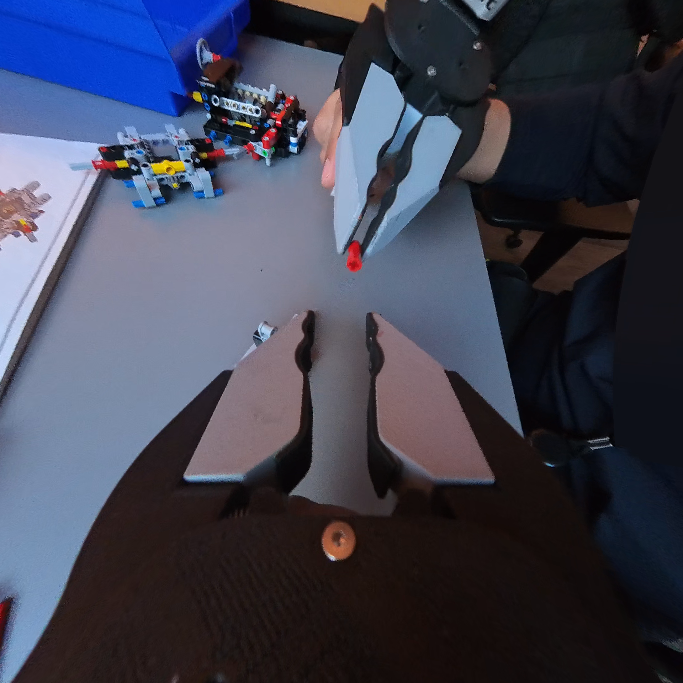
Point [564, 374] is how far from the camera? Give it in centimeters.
25.6

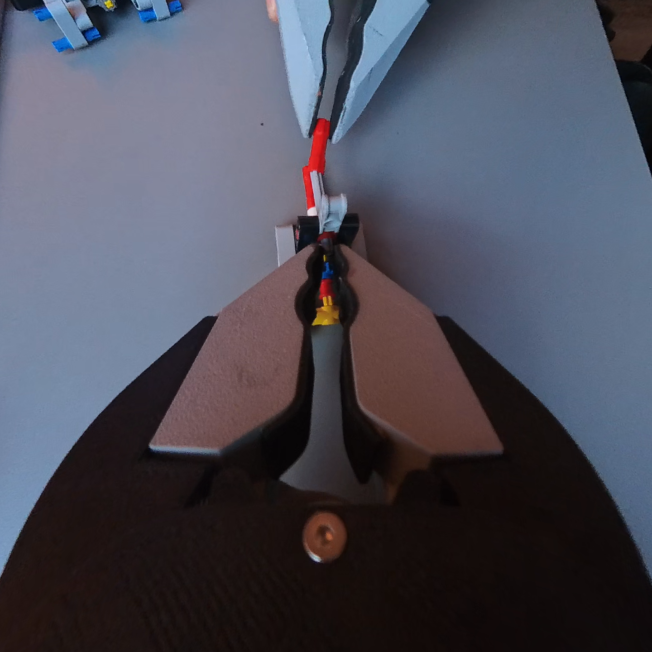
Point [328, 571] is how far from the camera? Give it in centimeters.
5.1

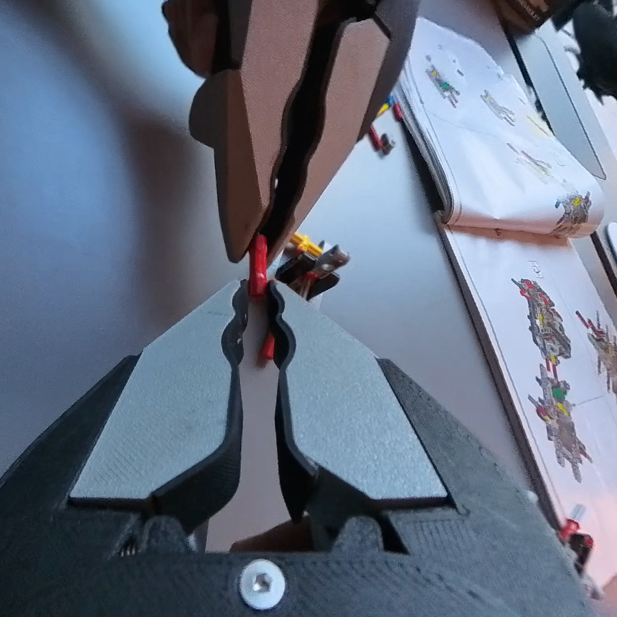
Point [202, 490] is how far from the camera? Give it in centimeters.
6.6

